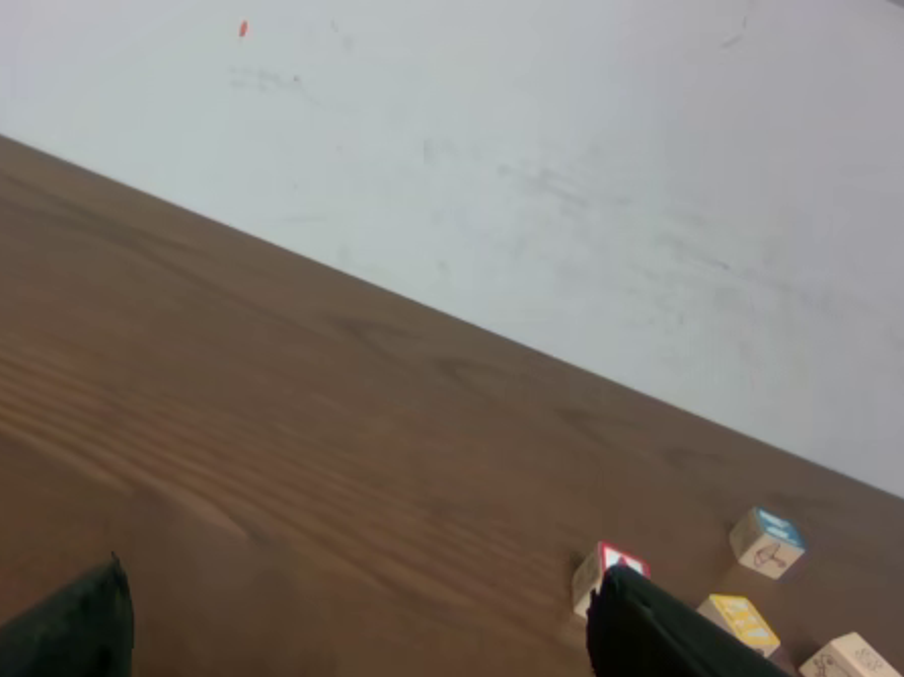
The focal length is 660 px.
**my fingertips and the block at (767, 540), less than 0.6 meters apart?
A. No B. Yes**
B. Yes

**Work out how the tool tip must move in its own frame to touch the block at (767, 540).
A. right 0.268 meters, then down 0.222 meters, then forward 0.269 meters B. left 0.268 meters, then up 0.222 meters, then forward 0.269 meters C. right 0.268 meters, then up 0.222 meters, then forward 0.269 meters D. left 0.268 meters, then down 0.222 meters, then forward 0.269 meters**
A. right 0.268 meters, then down 0.222 meters, then forward 0.269 meters

